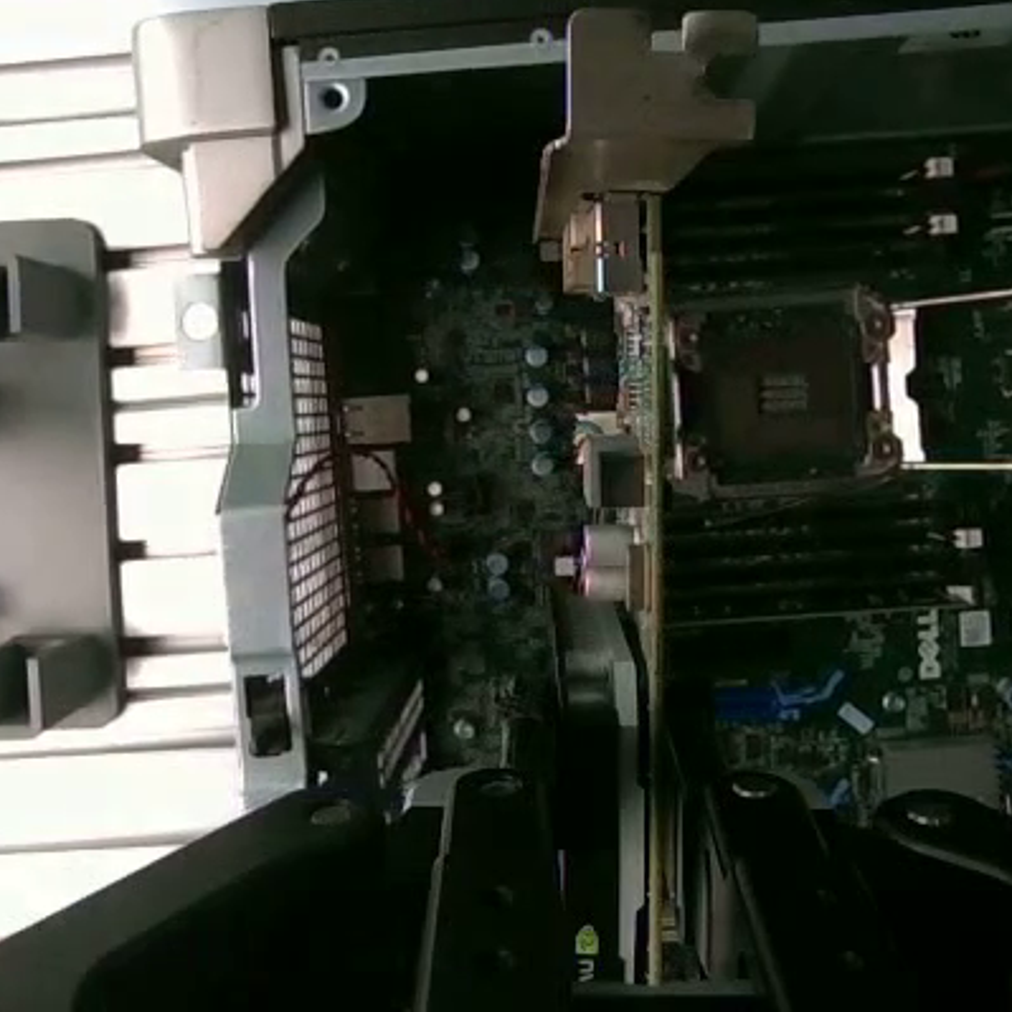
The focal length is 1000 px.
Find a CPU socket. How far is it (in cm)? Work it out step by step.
Pixel: (782, 379)
Edges: (777, 299), (788, 494)
Apparent size = √((788 - 777)² + (494 - 299)²) = 195 px
Physical size ≈ 7.4 cm
Distance = focal length × physical size / apparent size = 1000 × 7.4 / 195 = 37.9 cm
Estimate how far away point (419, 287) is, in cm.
38.3
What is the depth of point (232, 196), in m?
0.24
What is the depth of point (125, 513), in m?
0.41
